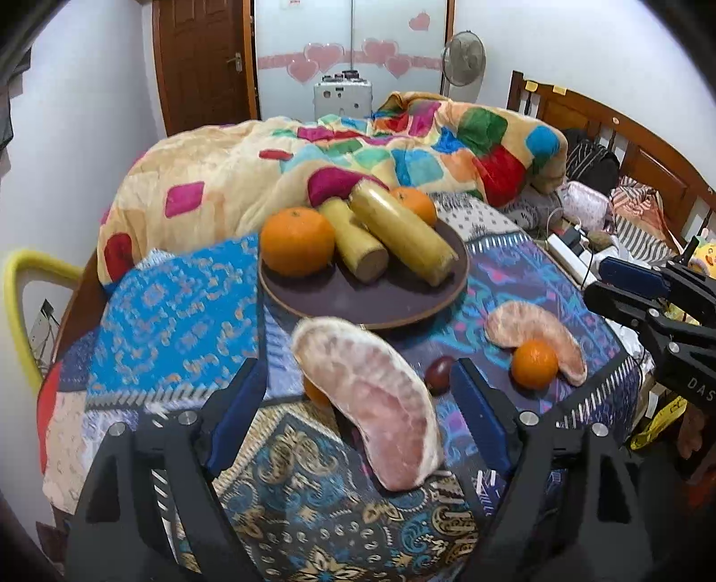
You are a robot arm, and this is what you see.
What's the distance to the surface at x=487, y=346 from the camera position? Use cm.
~19.5 cm
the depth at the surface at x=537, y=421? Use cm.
~6.4 cm
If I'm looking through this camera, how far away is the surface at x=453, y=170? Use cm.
~56.2 cm
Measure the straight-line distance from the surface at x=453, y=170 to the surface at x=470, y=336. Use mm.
~490 mm
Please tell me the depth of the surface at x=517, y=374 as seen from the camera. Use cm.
~16.3 cm
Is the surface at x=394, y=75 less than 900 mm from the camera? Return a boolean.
False
